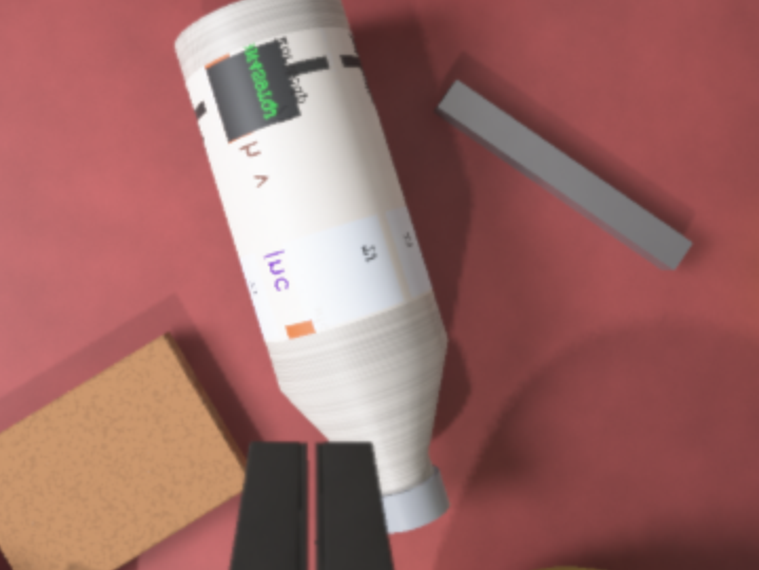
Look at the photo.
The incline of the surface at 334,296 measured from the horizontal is 8°.
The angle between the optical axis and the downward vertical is 7°.
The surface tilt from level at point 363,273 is 13°.
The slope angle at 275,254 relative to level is 37°.
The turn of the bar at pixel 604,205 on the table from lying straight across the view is 35°.
